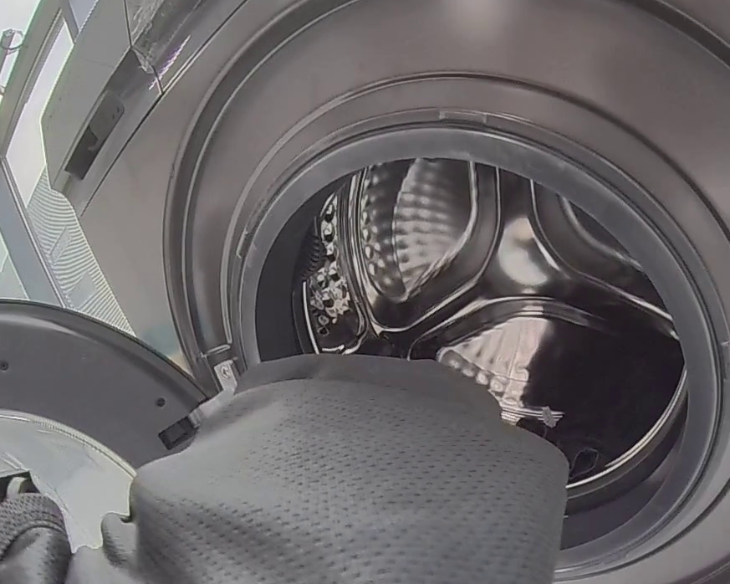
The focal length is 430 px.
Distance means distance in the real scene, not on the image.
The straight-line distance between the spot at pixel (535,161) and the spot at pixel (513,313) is 35.7 cm.
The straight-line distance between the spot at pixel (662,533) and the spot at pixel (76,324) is 43.3 cm.
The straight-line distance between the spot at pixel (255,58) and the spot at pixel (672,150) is 21.1 cm.
